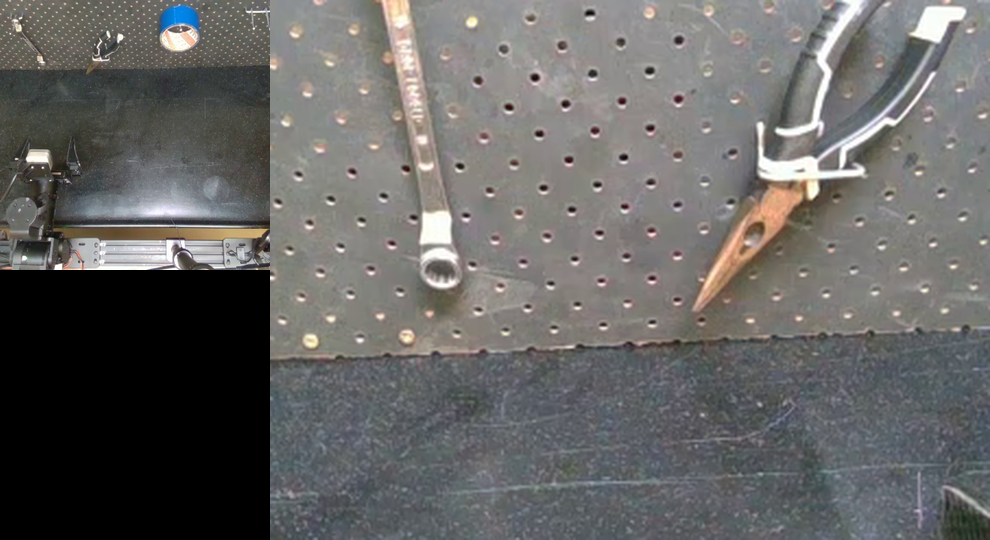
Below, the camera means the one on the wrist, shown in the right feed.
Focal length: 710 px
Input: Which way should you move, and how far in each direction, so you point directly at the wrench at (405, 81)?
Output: 3.5 inches to the left and 0.5 inches up.
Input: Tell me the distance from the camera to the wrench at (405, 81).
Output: 12.0 inches.
